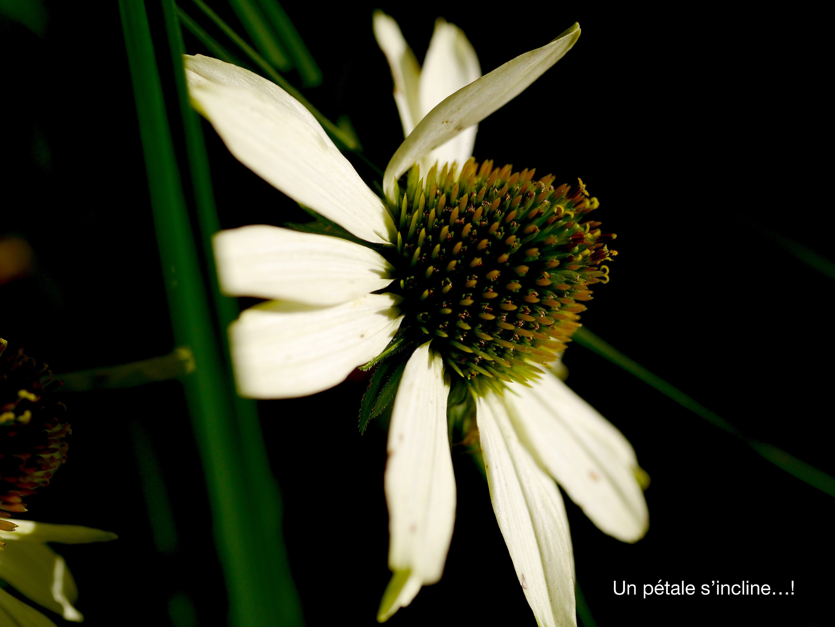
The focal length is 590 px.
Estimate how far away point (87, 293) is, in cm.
10.1
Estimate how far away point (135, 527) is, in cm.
9.3
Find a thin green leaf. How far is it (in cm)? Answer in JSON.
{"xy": [389, 390], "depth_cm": 7.8}
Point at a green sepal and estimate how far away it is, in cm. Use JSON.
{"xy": [380, 391], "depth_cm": 8.1}
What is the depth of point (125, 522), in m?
0.094
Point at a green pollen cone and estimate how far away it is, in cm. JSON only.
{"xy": [495, 269], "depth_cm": 8.8}
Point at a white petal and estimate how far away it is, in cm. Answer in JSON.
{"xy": [286, 145], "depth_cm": 6.4}
